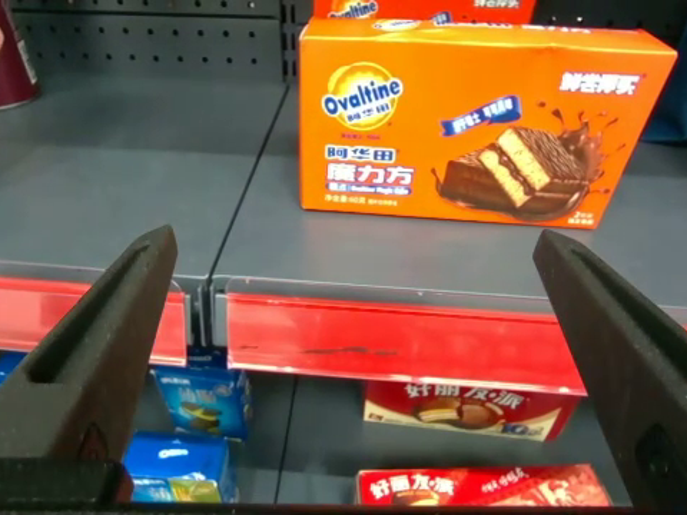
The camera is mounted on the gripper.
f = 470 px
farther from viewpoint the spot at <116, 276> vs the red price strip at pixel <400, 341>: the red price strip at pixel <400, 341>
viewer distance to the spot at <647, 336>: 9.0cm
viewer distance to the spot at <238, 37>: 43.8cm
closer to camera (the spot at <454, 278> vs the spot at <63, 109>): the spot at <454, 278>
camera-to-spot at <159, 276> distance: 10.8cm
